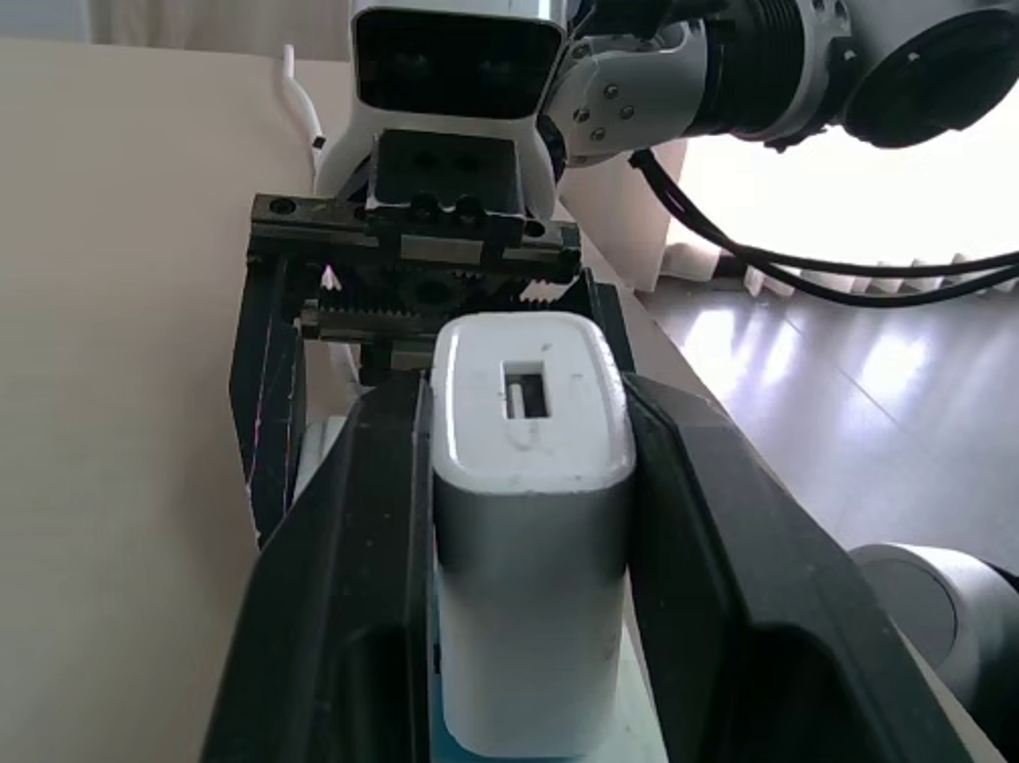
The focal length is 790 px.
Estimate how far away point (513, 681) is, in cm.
9.8
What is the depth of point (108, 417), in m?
0.212
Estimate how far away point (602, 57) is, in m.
0.265
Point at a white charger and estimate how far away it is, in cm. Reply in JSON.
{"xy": [529, 517], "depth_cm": 8.3}
